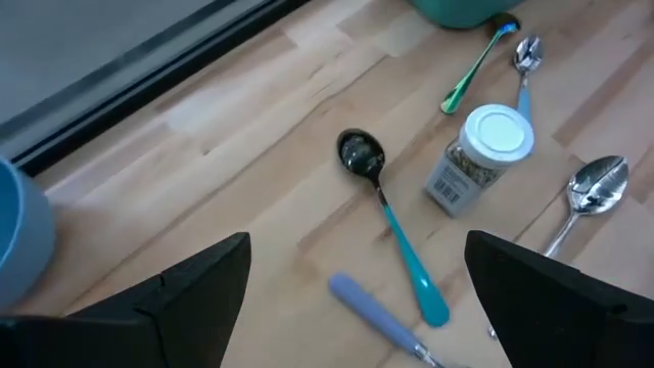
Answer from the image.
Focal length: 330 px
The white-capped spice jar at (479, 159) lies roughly 146mm from the fingertips.
